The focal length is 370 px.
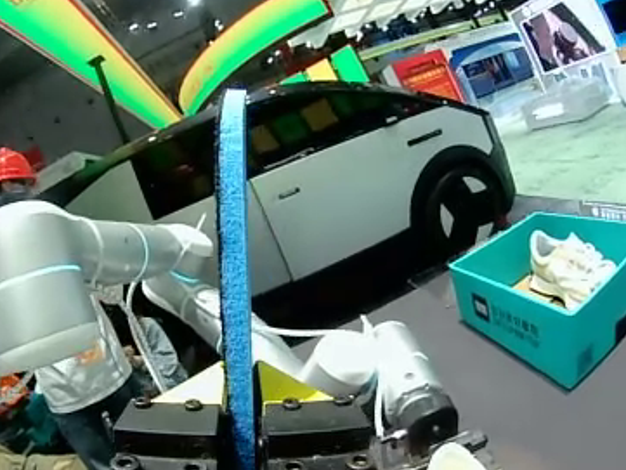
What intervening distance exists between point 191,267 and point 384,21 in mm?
7818

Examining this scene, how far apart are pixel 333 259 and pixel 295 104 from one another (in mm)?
1204

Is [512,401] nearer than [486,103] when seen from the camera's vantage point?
Yes

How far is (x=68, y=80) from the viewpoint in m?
5.208

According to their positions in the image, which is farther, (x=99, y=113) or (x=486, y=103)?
(x=486, y=103)

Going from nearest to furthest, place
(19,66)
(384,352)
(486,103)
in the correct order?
(384,352) → (19,66) → (486,103)

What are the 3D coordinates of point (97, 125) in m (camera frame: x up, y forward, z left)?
(1.976, 5.506, 3.735)

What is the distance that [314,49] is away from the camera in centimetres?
644.2

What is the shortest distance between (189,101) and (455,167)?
482.5 cm

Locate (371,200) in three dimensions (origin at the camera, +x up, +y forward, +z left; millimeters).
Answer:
(258, 2747, -448)

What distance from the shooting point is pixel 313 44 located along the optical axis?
6421mm

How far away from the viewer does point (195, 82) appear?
5.843 metres

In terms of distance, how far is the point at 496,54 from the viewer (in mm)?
6553

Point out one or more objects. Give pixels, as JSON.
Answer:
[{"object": "insole", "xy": [236, 283]}]

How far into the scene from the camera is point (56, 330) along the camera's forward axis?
0.993 feet

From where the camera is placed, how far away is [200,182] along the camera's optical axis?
2.606 metres

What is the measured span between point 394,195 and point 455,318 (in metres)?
2.047

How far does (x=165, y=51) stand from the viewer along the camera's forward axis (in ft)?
19.981
